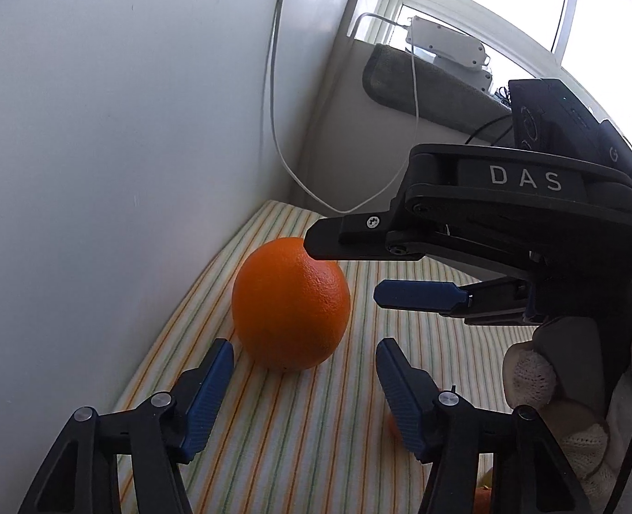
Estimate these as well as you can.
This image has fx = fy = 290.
### the depth at the white wall at <103, 147> in cm? Number only.
6.4

### Compared with the spot at pixel <273, 313>, is the spot at pixel <504, 420> farther from the camera?
No.

### From the camera's point of view, is the spot at pixel <284, 501> or the spot at pixel <235, 344> farther away?
spot at pixel <235, 344>

### Say the depth of the spot at pixel <452, 183>. Give it in cm. Number only.
7.9

